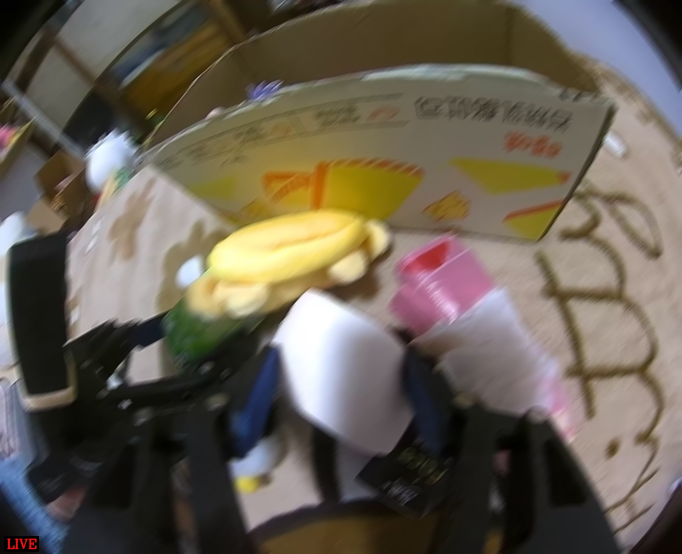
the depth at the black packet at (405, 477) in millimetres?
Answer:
101
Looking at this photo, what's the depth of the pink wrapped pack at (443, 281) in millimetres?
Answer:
125
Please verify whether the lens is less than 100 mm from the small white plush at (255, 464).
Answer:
no
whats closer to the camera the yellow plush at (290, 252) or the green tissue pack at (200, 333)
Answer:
yellow plush
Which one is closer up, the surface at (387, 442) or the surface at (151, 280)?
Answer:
surface at (387, 442)
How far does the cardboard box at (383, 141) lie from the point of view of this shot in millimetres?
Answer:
92
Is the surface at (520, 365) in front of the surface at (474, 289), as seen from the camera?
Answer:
yes
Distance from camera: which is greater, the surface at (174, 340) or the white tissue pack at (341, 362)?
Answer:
surface at (174, 340)
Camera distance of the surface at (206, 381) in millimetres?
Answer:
115
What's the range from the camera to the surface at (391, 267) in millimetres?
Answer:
159
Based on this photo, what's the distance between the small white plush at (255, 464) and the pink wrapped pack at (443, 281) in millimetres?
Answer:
151
